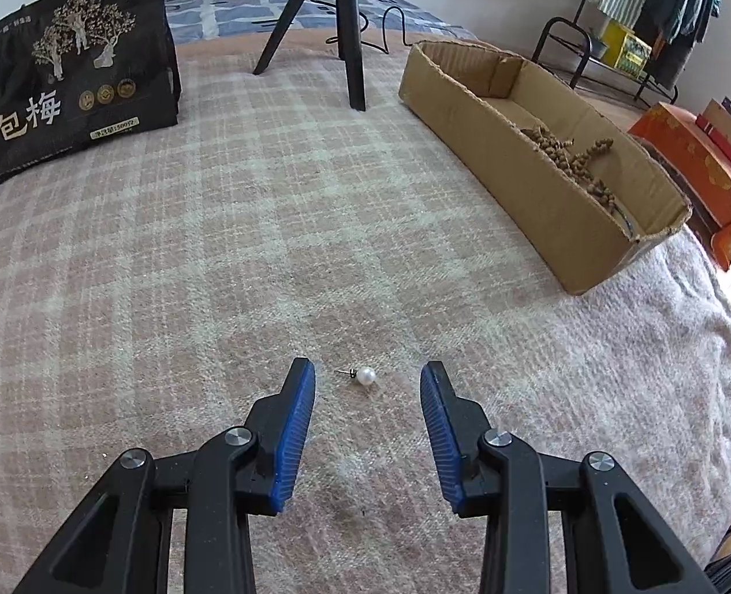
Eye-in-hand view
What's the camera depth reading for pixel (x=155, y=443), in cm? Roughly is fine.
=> 13
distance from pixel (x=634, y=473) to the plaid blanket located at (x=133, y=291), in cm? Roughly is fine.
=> 31
